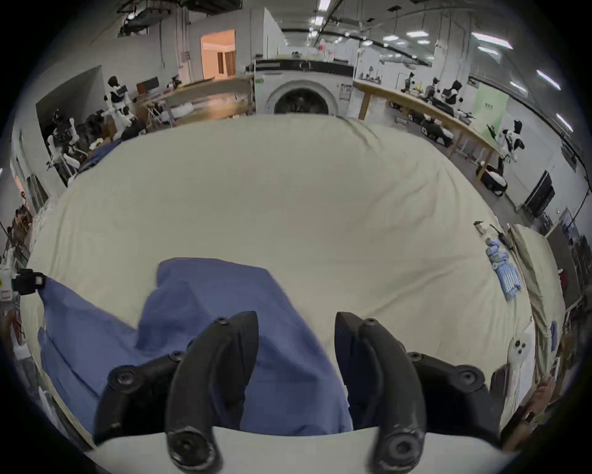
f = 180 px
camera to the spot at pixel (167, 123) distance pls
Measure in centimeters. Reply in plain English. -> 239.1 cm, roughly.
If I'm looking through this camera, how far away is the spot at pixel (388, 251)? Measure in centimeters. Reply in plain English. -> Around 22.5 cm.
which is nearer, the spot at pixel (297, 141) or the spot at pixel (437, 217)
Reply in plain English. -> It's the spot at pixel (437, 217).
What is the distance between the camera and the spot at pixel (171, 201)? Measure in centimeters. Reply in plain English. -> 26.8 cm or so.
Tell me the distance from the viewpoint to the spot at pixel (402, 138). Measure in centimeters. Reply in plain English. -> I'd estimate 53.4 cm.
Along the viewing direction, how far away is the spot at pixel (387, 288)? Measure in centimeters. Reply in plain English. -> Depth: 19.3 cm.
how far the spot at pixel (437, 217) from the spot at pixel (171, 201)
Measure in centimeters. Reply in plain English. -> About 51.7 cm, straight-line.
